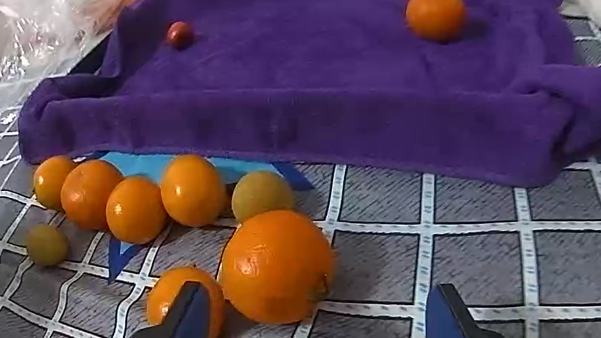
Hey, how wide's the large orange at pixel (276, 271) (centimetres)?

3.8 centimetres or so.

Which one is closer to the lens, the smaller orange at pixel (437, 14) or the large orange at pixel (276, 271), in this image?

The large orange, by the look of it.

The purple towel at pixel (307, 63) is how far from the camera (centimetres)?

The purple towel at pixel (307, 63) sits about 27.2 centimetres away.

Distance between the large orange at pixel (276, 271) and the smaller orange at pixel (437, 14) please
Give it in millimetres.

About 196 millimetres, straight-line.

